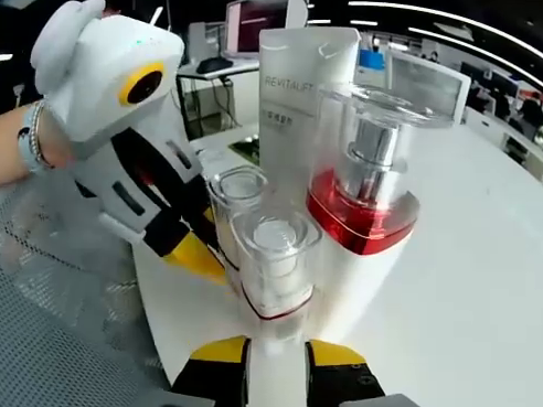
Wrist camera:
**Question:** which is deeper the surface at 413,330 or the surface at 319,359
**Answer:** surface at 413,330

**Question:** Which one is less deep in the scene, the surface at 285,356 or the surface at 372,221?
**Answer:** surface at 372,221

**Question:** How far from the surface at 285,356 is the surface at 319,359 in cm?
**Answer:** 7.3

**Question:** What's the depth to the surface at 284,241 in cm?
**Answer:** 7.8

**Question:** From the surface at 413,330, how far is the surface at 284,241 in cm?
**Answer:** 16.5

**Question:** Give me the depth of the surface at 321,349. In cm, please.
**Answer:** 9.3

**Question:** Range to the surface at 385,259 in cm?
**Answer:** 8.0

